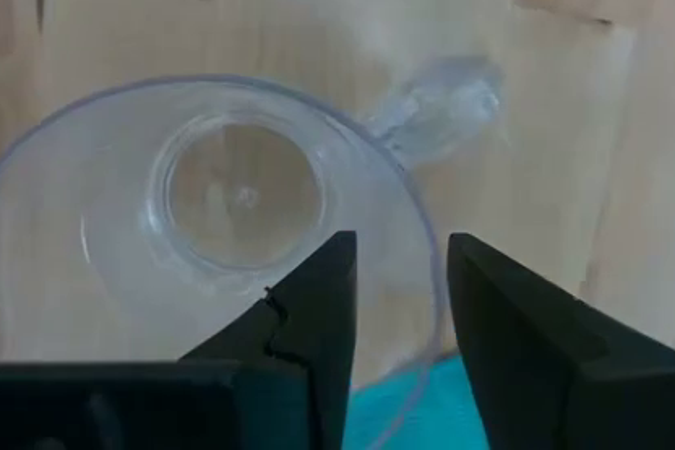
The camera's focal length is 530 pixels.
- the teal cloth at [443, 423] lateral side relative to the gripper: Right
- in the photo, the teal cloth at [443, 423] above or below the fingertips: Below
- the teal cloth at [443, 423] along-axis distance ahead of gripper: 1.5 in
